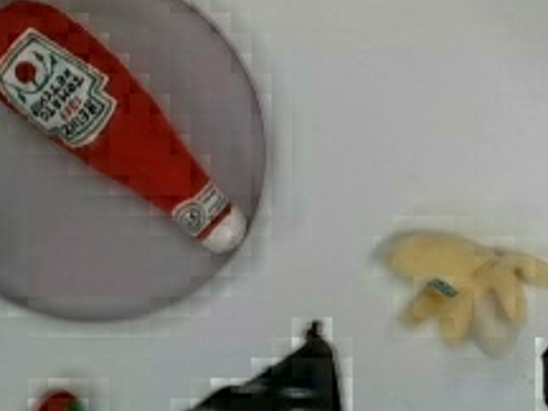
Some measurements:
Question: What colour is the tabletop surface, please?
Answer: The tabletop surface is a whitish light grey.

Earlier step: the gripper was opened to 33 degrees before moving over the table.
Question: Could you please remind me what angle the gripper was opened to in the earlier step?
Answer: 33 degrees

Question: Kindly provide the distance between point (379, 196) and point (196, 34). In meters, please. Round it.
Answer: 0.18

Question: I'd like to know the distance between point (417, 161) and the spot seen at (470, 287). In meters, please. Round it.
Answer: 0.10

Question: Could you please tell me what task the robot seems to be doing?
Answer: The robot seems to be sorting or moving objects on a tabletop, perhaps to or from a plate.

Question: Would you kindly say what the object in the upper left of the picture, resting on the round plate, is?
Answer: It is a plush-looking Heinz tomato ketchup bottle.

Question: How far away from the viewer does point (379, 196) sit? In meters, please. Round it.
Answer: 0.57

